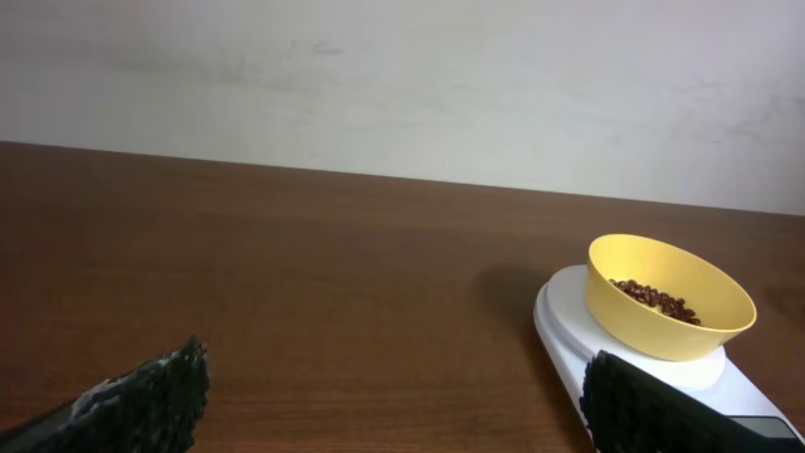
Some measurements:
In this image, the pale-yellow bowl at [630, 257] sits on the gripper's right.
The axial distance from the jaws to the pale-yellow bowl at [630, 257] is 251 mm.
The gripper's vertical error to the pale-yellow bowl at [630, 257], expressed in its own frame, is 116 mm down.
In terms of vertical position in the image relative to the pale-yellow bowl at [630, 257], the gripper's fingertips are further down.
